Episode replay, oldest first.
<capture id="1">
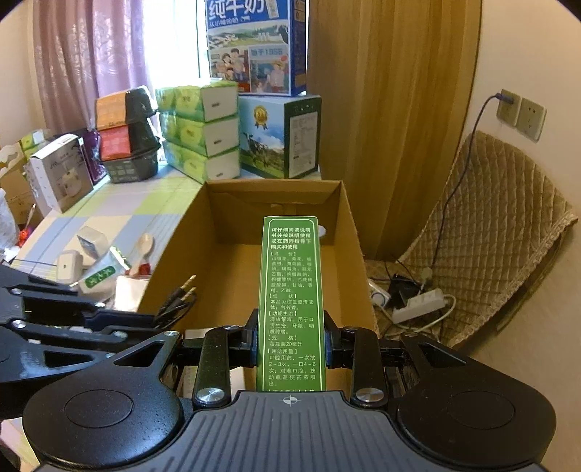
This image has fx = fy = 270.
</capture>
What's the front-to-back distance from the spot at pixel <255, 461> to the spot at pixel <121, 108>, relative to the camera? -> 487 mm
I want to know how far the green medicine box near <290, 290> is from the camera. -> 117 mm
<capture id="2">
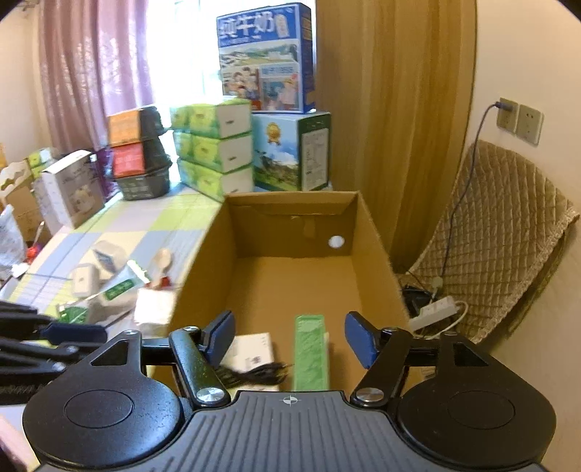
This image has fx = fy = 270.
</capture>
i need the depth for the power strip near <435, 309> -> 667 mm
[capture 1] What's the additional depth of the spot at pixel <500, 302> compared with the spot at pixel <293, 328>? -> 349 mm
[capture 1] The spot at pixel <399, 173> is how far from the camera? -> 791 mm
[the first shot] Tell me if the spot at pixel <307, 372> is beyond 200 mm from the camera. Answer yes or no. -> No
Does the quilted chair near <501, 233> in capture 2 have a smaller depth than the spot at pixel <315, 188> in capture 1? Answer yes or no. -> No
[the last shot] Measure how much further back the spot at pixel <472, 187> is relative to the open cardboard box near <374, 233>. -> 297 mm
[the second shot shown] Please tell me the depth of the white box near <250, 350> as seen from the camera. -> 315 mm
